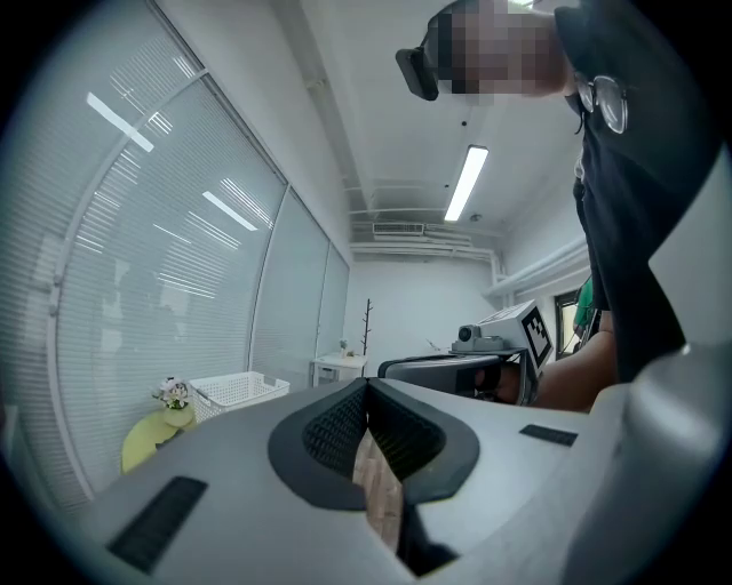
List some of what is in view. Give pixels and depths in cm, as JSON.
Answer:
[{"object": "white slatted basket", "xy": [236, 392], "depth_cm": 63.0}]

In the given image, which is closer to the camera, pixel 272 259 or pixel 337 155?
pixel 272 259

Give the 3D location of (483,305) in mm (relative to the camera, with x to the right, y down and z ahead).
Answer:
(2384, 231, 3087)

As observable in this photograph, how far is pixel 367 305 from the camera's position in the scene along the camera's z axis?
121.24 inches

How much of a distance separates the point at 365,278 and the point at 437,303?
151.6 centimetres

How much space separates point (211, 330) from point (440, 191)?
10.580ft

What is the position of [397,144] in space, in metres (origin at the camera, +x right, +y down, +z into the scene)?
(0.408, -1.889, 1.751)

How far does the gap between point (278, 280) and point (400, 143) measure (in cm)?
216.3

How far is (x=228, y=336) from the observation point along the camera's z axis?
89.7cm

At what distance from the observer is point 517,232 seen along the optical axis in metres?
2.441

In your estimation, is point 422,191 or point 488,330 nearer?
point 488,330

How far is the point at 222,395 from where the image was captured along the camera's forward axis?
0.556m

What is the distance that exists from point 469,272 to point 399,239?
1.677 meters

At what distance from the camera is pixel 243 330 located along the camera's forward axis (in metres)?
1.022

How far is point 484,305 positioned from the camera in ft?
10.119

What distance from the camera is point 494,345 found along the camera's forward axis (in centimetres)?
14.8

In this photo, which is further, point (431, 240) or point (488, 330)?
point (431, 240)

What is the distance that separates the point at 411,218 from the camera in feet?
10.392
